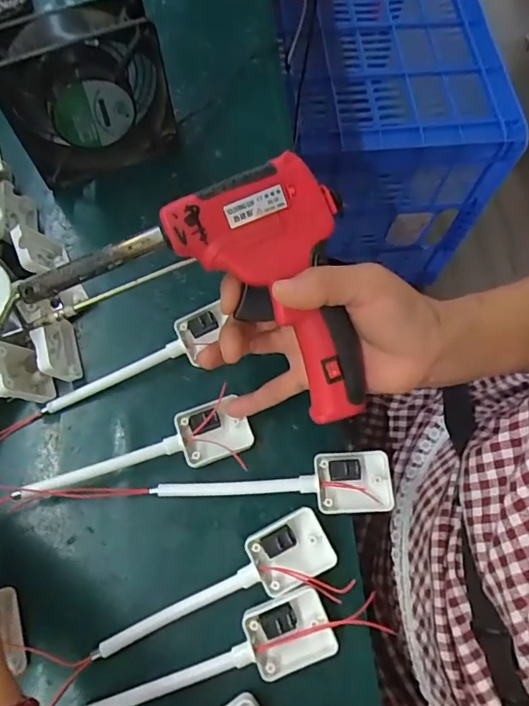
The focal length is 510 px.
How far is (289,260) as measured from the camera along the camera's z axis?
0.28 meters

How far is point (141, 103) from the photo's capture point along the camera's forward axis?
1.411ft

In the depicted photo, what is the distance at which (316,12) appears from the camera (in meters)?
0.84

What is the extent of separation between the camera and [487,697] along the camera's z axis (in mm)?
313

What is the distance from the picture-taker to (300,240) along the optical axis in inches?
10.72

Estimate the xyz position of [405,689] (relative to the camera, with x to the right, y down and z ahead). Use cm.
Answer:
(10.1, 24.2, 37.5)

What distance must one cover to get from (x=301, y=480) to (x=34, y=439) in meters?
0.19

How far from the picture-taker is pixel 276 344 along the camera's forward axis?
0.33m

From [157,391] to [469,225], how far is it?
2.583 feet

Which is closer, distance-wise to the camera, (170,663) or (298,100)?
(170,663)

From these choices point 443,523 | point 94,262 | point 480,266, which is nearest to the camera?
point 94,262

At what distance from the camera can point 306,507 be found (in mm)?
328

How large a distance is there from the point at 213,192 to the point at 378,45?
2.451 ft

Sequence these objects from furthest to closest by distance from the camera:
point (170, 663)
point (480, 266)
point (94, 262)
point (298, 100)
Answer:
point (480, 266), point (298, 100), point (170, 663), point (94, 262)

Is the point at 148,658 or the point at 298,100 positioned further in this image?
the point at 298,100

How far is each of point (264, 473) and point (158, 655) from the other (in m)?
0.12

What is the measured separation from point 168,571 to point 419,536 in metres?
0.17

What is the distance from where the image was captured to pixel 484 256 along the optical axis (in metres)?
1.35

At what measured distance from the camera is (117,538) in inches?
12.98

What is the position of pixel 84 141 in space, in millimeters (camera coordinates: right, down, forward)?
(-143, -167, 392)

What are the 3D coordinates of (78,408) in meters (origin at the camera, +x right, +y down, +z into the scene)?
(-0.134, 0.040, 0.359)

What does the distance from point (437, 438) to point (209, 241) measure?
261 millimetres

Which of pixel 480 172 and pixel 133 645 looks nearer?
pixel 133 645
